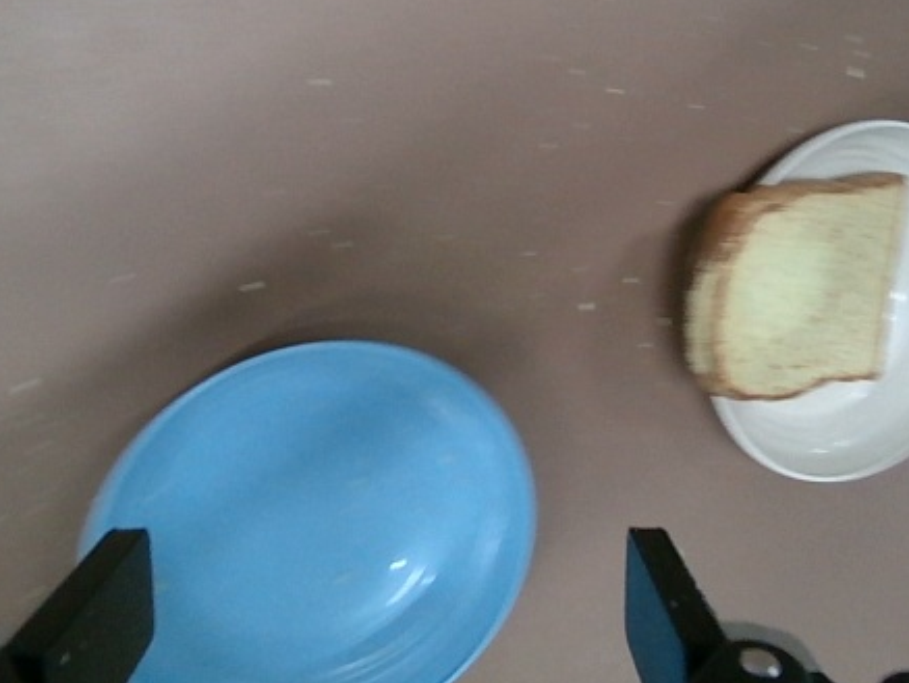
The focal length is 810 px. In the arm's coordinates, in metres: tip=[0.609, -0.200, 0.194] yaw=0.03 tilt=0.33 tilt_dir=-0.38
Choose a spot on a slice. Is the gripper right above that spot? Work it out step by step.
Slice: pixel (797, 254)
Going straight down, the gripper lands at: (279, 289)
Offset right in the picture: about 0.245 m
Offset up in the picture: about 0.003 m
Picture right, in the arm's axes = (cos(yaw), sin(yaw)) = (cos(0.03), sin(0.03)) = (1.000, 0.030)
Picture up, in the arm's axes = (-sin(yaw), cos(yaw)) = (-0.030, 1.000)
Move = offset right * picture right + offset up * picture up = 0.245 * (1.000, 0.030) + 0.003 * (-0.030, 1.000) = (0.245, 0.010) m
New position = tip + move = (0.609, -0.200) + (0.245, 0.010) = (0.854, -0.190) m
Length of the move = sqrt(0.245^2 + 0.010^2) = 0.245 m
Lined up (within 0.02 m)? 0.245 >= 0.02, so no
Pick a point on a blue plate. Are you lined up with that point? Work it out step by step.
Blue plate: pixel (333, 493)
Going straight down, the gripper lands at: (279, 289)
Offset right in the picture: about 0.017 m
Offset up in the picture: about -0.098 m
Picture right, in the arm's axes = (cos(yaw), sin(yaw)) = (cos(0.03), sin(0.03)) = (1.000, 0.030)
Picture up, in the arm's axes = (-sin(yaw), cos(yaw)) = (-0.030, 1.000)
Move = offset right * picture right + offset up * picture up = 0.017 * (1.000, 0.030) + (-0.098) * (-0.030, 1.000) = (0.020, -0.097) m
New position = tip + move = (0.609, -0.200) + (0.020, -0.097) = (0.629, -0.297) m
Length of the move = sqrt(0.020^2 + (-0.097)^2) = 0.099 m
Lined up (within 0.02 m)? 0.099 >= 0.02, so no
